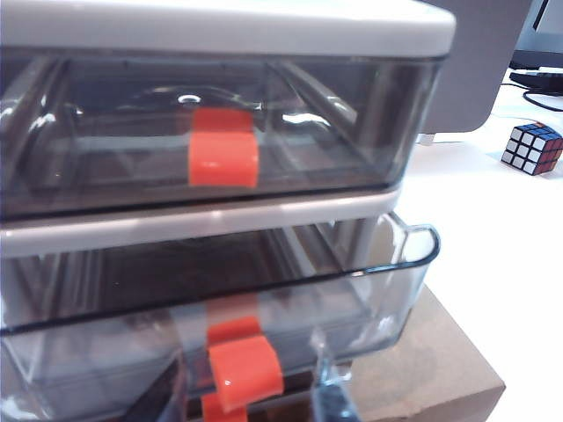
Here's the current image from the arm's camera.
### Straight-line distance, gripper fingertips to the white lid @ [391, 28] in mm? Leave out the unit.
97

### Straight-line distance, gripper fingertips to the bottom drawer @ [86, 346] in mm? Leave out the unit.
60

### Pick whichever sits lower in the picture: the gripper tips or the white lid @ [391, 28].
the gripper tips

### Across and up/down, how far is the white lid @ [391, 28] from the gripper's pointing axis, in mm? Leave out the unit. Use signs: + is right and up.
[37, 70]

